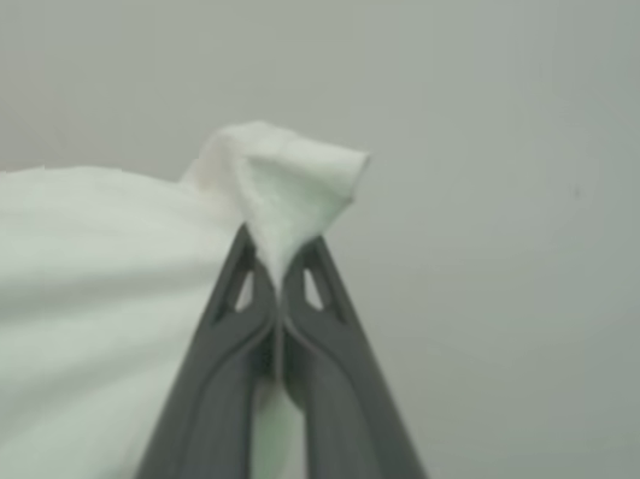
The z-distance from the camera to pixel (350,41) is 354 millimeters.
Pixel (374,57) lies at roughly 359 millimeters from the camera.
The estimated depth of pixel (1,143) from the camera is 349 millimeters.
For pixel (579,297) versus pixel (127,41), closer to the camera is pixel (127,41).
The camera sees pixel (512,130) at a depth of 381 millimeters.
